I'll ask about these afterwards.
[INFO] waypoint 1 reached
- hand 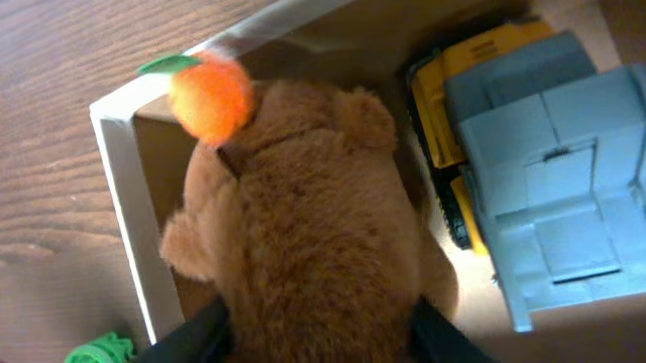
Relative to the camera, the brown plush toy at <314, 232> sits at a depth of 0.074 m.
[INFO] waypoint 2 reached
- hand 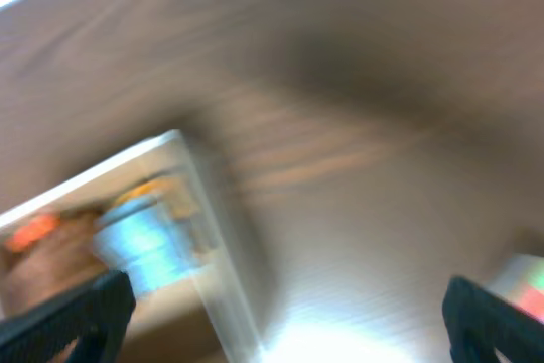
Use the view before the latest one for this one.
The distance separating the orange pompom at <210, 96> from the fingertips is 0.064 m.
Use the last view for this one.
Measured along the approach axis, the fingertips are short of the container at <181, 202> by 0.195 m.
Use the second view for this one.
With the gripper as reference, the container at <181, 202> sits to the left.
